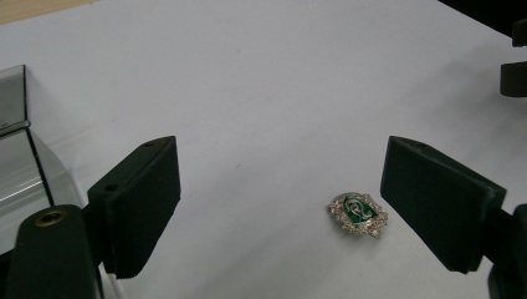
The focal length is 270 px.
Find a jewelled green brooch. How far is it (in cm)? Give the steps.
Pixel: (356, 211)
Endpoints: (329, 207), (386, 219)
Size in the image = sqrt((386 - 329)**2 + (219 - 207)**2) = 58 px
Actual size ~ 3.8 cm
Depth = focal length * actual size / size in the image = 270 * 3.8 / 58 = 17.7 cm
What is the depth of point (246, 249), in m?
0.167
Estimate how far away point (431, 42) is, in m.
0.316
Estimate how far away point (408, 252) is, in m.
0.173
